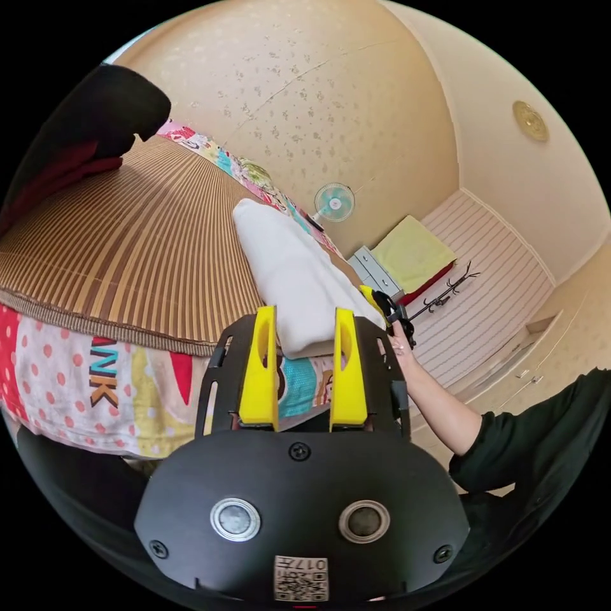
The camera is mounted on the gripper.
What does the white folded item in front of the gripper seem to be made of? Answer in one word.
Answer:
Fabric
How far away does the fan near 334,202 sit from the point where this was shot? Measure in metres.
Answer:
Approx. 1.69 meters.
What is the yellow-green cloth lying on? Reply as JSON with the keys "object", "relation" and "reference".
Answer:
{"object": "yellow-green cloth", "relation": "on", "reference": "cabinet with drawers"}
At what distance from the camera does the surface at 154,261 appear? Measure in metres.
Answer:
Approx. 0.18 meters.
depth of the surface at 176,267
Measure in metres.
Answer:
Approx. 0.21 meters.
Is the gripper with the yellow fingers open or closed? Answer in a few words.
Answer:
It is open.
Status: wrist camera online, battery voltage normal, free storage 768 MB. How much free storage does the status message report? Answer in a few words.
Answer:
768 MB
